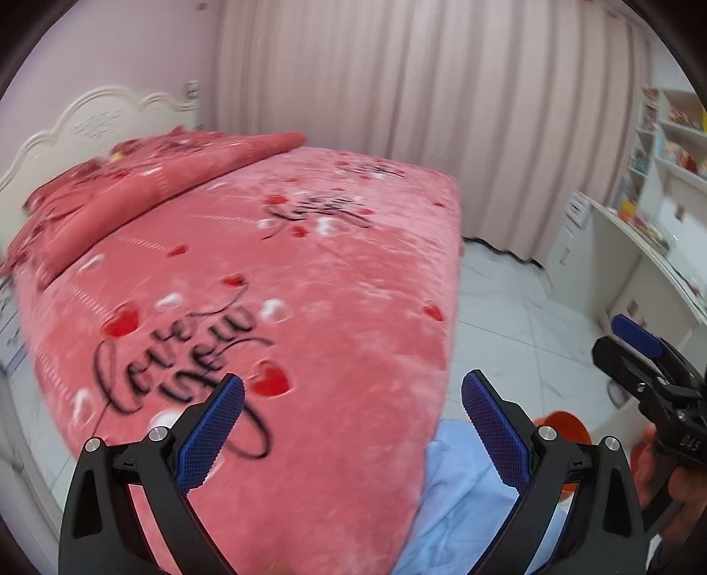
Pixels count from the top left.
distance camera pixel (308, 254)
542 millimeters
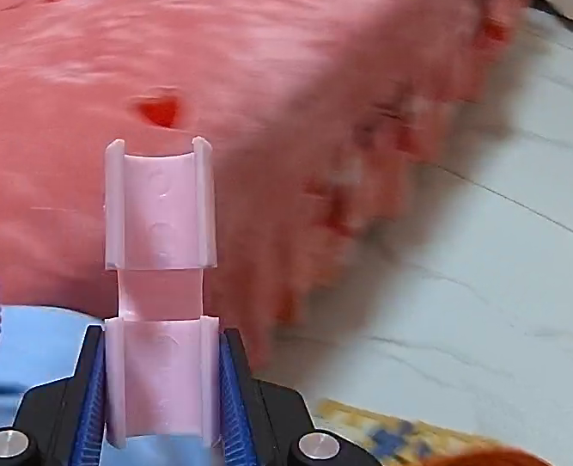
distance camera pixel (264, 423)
91 millimeters
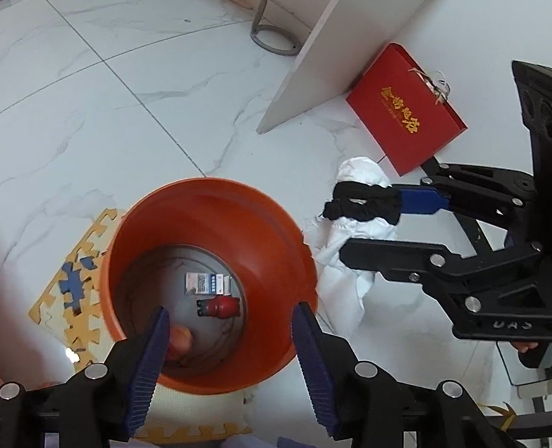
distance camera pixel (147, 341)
89 millimeters
